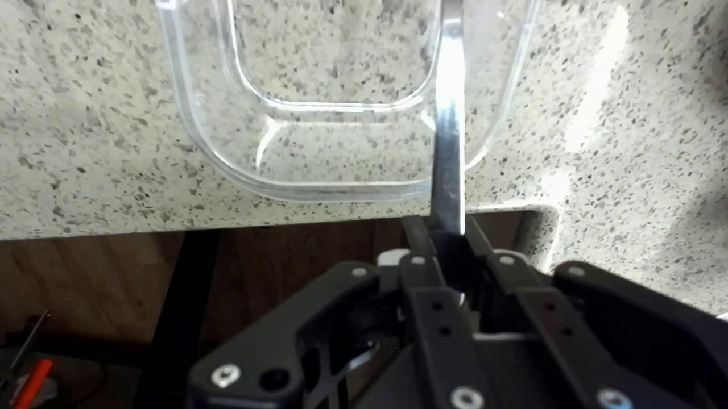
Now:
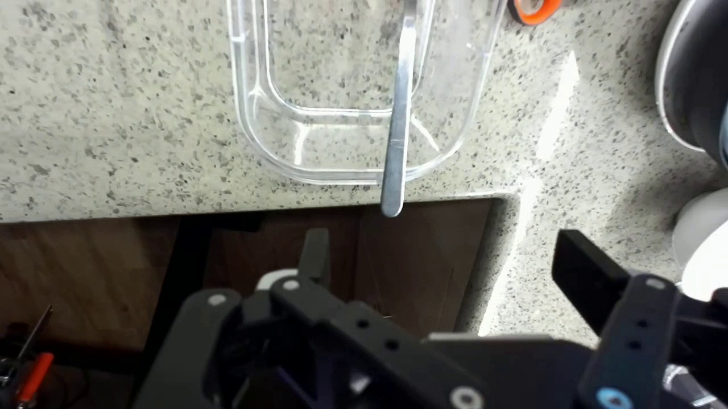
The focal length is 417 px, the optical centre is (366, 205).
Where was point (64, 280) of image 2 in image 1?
[79, 276]
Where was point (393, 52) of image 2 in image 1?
[399, 30]
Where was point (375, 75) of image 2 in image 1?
[376, 61]
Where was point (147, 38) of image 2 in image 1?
[77, 16]
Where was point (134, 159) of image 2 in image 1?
[80, 169]
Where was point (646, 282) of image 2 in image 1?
on the gripper
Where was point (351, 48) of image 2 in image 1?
[344, 25]
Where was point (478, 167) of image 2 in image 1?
[508, 175]
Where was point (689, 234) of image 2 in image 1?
out of view
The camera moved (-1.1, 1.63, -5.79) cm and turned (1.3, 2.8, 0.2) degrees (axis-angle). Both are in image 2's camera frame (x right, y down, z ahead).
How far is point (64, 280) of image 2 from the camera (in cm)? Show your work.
Same point in image 1: (79, 276)
Lens distortion: small
Without the rotation = (79, 276) rotated by (-1.3, -2.8, -0.2) degrees = (47, 290)
Disparity in x = 47 − 64 = -17 px
Pixels from centre = 47 − 366 = -319 px
Depth = (focal length × move right − pixels from centre × move ahead) / disparity = (417 × (-1.1) − (-319) × (-5.79)) / (-17) = (-458.7 − 1847.01) / (-17) = -2305.71 / (-17) = 135.6 cm
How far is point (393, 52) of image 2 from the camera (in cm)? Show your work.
Same point in image 1: (399, 30)
Lens distortion: small
Without the rotation = (399, 30) rotated by (-1.3, -2.8, -0.2) degrees = (378, 41)
Disparity in x = 378 − 393 = -15 px
Pixels from centre = 378 − 366 = 12 px
Depth = (focal length × move right − pixels from centre × move ahead) / disparity = (417 × (-1.1) − 12 × (-5.79)) / (-15) = (-458.7 − (-69.48)) / (-15) = -389.22 / (-15) = 25.9 cm
